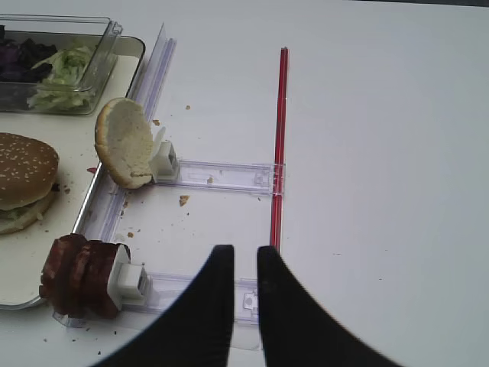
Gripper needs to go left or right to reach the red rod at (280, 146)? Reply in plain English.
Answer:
That's right.
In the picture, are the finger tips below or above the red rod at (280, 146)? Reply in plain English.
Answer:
The finger tips appear below the red rod at (280, 146) in the picture.
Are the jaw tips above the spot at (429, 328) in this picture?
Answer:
Yes.
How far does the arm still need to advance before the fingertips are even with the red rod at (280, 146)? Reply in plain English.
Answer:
314 millimeters more.
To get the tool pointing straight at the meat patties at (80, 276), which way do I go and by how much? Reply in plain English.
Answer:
124 millimeters left and 102 millimeters down, roughly.
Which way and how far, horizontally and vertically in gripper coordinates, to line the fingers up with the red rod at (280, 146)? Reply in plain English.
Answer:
Move the gripper 42 millimeters right and 58 millimeters down.
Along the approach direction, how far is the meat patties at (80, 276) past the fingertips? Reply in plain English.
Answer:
Roughly 136 millimeters.
